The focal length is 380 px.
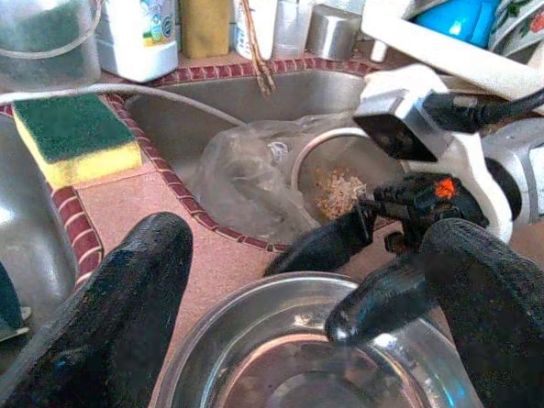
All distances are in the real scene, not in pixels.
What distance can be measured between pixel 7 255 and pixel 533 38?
2.265 ft

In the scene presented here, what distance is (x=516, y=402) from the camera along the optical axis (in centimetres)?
6.5

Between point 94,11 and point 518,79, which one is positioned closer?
point 94,11

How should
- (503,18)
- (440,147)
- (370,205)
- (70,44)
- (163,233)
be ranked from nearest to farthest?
(163,233)
(440,147)
(370,205)
(70,44)
(503,18)

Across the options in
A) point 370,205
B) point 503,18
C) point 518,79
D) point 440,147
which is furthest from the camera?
point 503,18

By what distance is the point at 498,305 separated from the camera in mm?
71

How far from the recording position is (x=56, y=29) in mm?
339

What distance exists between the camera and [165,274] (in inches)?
3.22

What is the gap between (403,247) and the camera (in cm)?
22.6

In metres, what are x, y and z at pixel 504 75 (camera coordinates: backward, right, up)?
(-0.444, 0.283, 0.157)

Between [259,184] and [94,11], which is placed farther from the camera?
[259,184]

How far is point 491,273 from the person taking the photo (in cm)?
7.4

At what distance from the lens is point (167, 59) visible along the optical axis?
1.443 feet

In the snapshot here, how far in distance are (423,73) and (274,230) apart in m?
0.32

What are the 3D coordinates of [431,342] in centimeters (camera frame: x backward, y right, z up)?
(-18.2, 8.0, -6.9)

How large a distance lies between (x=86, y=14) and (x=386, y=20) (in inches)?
16.34

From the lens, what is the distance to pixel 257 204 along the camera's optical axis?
48.5 centimetres

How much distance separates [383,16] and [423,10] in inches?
2.76

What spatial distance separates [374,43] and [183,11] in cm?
30.9

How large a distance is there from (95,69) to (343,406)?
382 millimetres

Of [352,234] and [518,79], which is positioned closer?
[352,234]

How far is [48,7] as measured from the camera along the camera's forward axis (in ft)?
1.08

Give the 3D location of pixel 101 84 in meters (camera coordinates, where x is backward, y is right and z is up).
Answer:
(-0.385, -0.176, 0.123)
